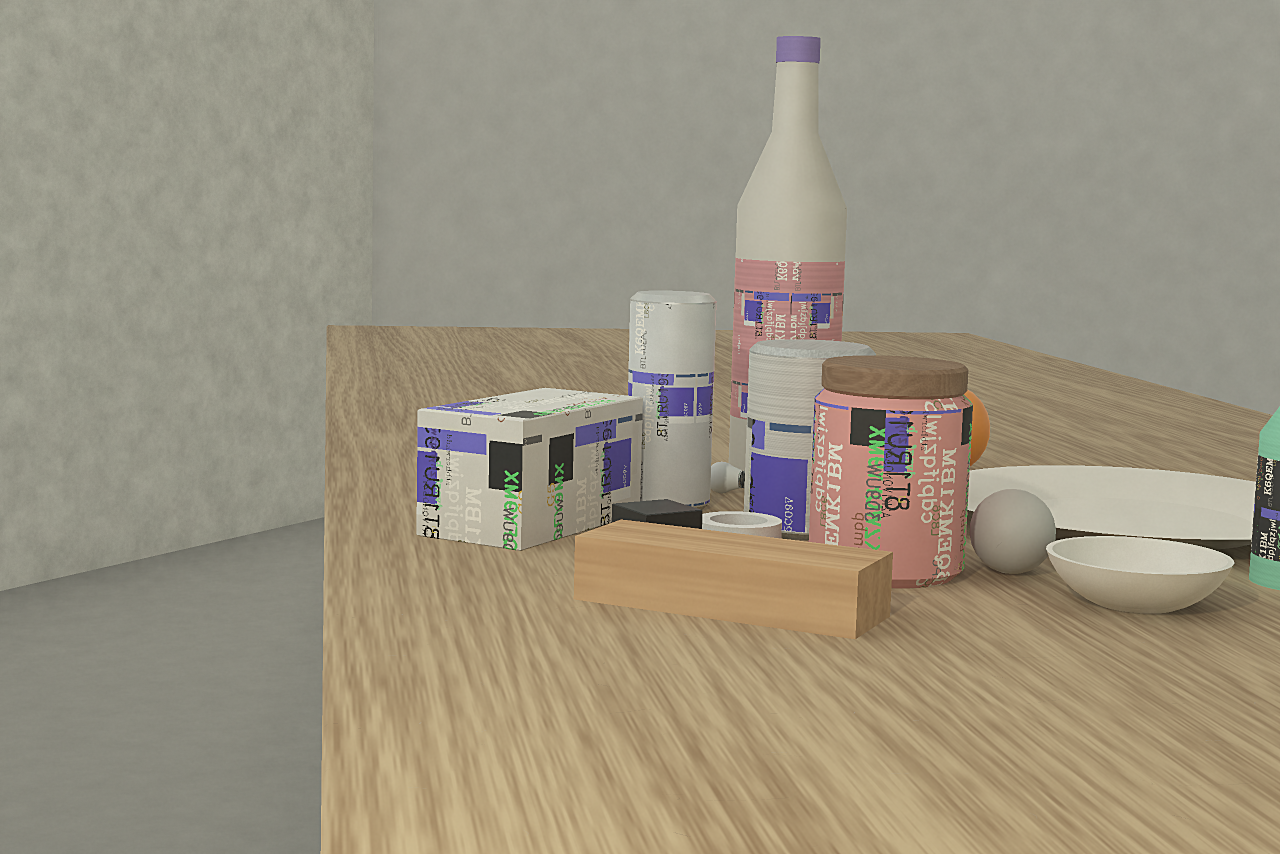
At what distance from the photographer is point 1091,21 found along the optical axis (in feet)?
12.46

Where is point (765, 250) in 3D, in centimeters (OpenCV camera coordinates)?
(8.5, -12.0, 123.8)

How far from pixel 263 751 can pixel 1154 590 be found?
2.19 metres

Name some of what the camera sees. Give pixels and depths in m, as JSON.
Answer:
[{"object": "bulb", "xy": [726, 477], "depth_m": 1.188}, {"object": "bowl", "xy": [1135, 584], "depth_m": 0.873}]

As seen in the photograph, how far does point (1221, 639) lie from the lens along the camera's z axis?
0.85 meters

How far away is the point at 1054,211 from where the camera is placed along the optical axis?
12.730 feet

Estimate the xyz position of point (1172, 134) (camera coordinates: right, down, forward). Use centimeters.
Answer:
(109.0, -59.9, 373.9)

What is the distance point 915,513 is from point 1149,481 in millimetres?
355

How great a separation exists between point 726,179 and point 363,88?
106.6 cm

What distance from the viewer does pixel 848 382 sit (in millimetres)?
930

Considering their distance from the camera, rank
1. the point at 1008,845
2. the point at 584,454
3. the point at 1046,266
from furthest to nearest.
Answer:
the point at 1046,266, the point at 584,454, the point at 1008,845

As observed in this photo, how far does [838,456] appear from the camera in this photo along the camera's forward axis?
0.93m

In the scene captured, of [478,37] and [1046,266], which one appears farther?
[478,37]

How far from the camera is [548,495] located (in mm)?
1021

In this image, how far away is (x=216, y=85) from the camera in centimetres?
426.4

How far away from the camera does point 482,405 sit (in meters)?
1.05

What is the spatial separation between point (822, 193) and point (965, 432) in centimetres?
34.2
